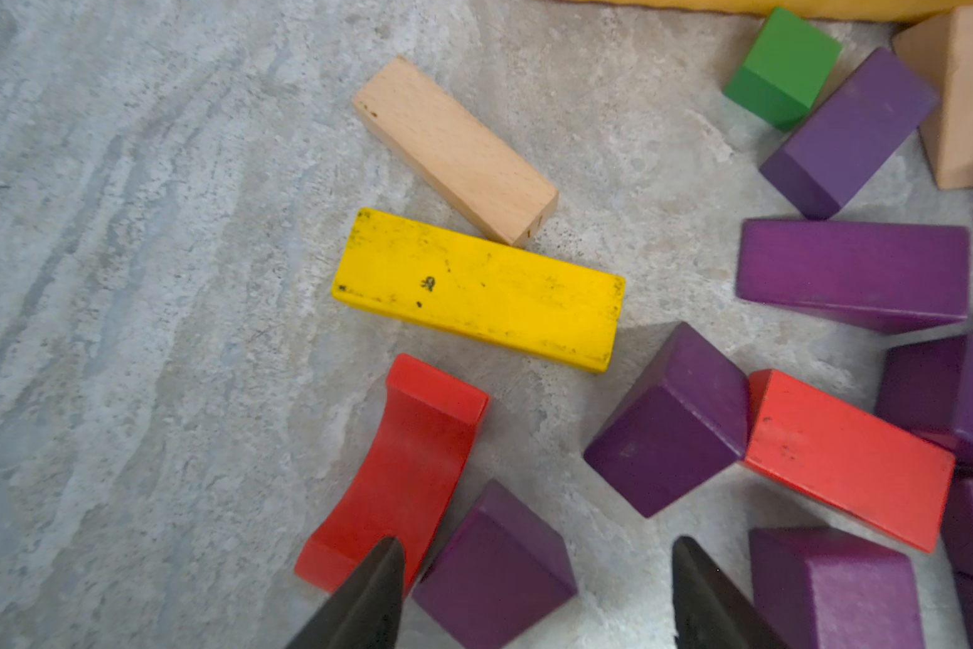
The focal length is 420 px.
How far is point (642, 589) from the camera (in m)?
0.13
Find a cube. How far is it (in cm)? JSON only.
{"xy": [671, 436], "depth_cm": 11.9}
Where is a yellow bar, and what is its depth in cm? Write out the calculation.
Pixel: (420, 273)
Opposite edges: (344, 253), (616, 327)
Apparent span = √((616 − 344)² + (327 − 253)²) = 282 px
Physical span ≈ 8.8 cm
Distance from the camera = focal length × physical span ÷ apparent span = 420 × 8.8 ÷ 282 = 13.1 cm
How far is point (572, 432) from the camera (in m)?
0.14
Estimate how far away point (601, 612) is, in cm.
13.1
